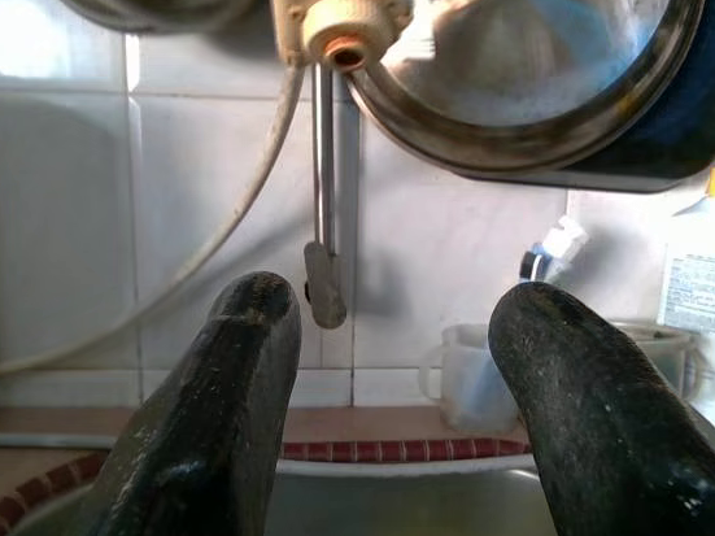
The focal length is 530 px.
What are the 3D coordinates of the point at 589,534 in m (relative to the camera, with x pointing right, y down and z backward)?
(0.031, 0.036, -0.070)

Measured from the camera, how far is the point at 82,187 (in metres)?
0.42

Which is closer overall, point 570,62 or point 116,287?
point 570,62

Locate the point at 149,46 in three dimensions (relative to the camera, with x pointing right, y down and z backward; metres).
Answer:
(-0.165, -0.176, -0.412)

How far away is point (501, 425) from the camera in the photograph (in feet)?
1.39

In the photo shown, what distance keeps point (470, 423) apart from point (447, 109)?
0.25m

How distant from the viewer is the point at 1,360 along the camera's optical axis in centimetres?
43.5

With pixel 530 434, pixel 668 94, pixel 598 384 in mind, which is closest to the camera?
pixel 598 384

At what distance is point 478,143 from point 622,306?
0.22 m

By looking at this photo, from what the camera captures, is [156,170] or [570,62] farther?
[156,170]

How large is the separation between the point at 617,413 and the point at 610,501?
11 millimetres

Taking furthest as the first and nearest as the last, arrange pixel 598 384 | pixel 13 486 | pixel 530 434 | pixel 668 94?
pixel 668 94
pixel 13 486
pixel 530 434
pixel 598 384

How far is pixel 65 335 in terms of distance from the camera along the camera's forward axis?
0.44m

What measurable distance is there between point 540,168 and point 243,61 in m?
0.25

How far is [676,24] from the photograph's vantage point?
0.37 m

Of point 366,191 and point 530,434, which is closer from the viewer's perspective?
point 530,434

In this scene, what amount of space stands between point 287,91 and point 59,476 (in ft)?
0.99

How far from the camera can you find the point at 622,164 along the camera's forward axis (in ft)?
1.39

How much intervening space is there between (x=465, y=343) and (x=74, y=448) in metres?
0.31

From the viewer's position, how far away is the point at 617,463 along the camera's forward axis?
0.208 ft

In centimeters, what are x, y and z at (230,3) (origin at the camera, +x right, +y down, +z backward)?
(-8.5, -17.7, -34.6)

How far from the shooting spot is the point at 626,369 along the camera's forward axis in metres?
0.07

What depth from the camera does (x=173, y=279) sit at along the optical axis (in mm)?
422
